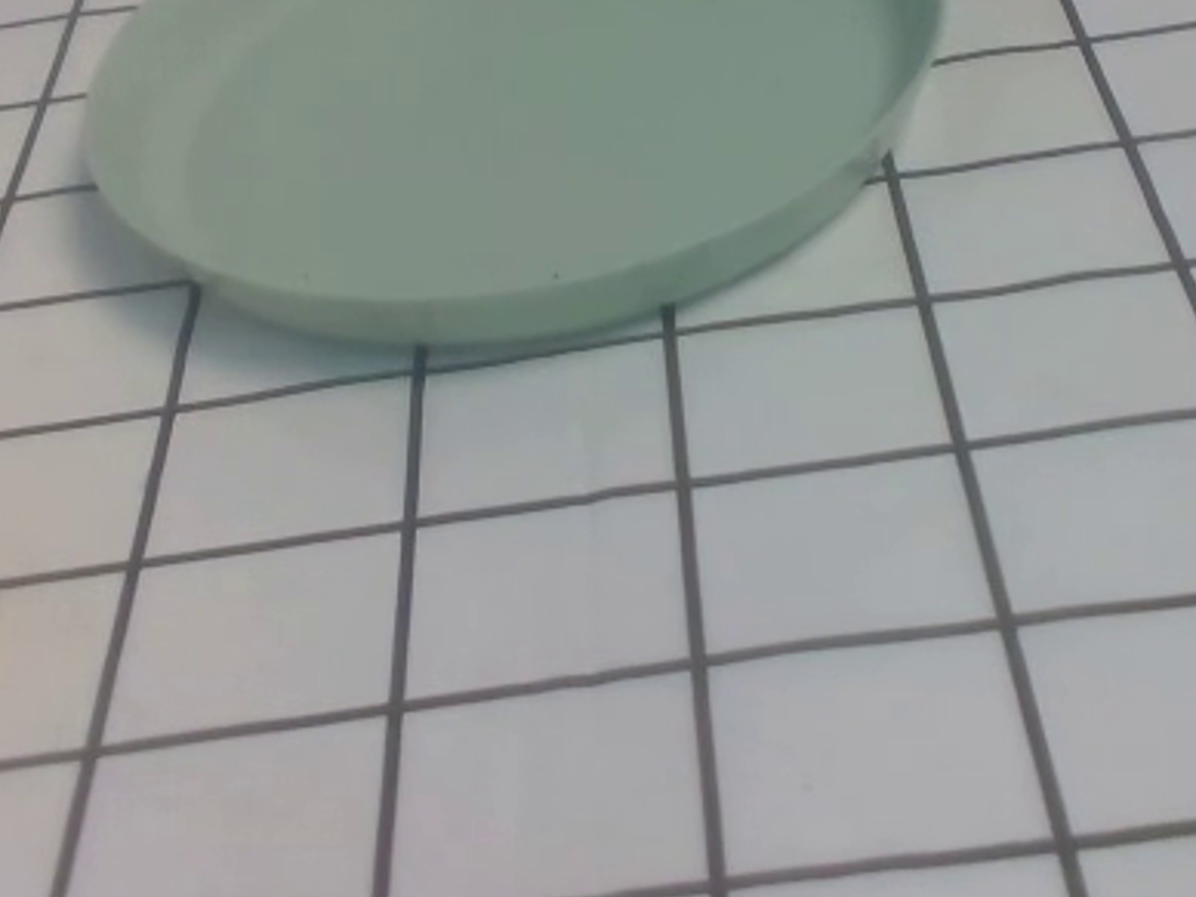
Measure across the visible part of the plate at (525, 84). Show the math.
True span ≈ 18.6 cm
Edges: (88, 154), (938, 23)
Span in the image = √((938 - 88)² + (154 - 23)²) = 860 px
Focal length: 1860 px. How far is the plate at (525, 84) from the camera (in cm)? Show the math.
Distance from the camera = focal length · true span / span in the image = 1860 · 18.6 / 860 = 40.2 cm
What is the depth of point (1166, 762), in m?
0.283
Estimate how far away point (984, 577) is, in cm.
31.2
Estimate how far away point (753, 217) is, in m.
0.362
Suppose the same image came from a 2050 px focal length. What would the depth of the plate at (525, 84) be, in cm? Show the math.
Distance from the camera = focal length · true span / span in the image = 2050 · 18.6 / 860 = 44.3 cm
